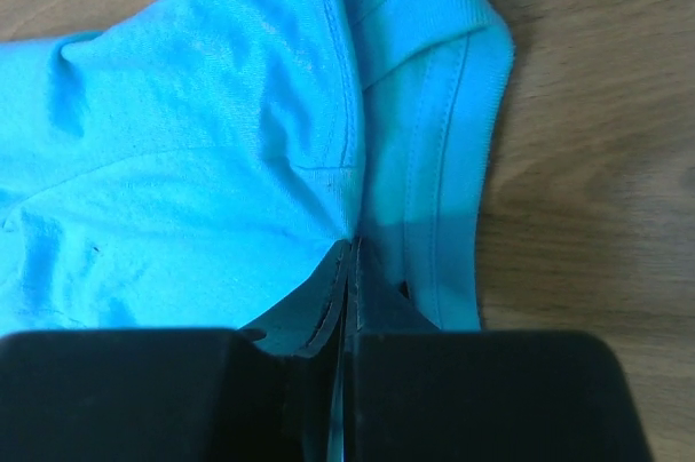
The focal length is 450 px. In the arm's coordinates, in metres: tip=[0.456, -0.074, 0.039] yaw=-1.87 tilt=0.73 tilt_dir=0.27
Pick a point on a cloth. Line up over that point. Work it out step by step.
Cloth: pixel (299, 102)
Spot straight below the gripper: (357, 245)
Gap right in the image ≈ -0.015 m
Gap up in the image ≈ 0.048 m
Image right, in the arm's axes = (cos(yaw), sin(yaw)) = (cos(-1.87), sin(-1.87)) = (-0.295, -0.956)
Image up, in the arm's axes = (-sin(yaw), cos(yaw)) = (0.956, -0.295)
Move = gap right × image right + gap up × image up = -0.015 × (-0.295, -0.956) + 0.048 × (0.956, -0.295) = (0.050, 0.000) m
Target = tip + move = (0.456, -0.074) + (0.050, 0.000) = (0.506, -0.074) m
Distance to move = √(0.050² + 0.000²) = 0.050 m
Lined up before moving (within 0.02 m)? 0.050 ≥ 0.02, so no
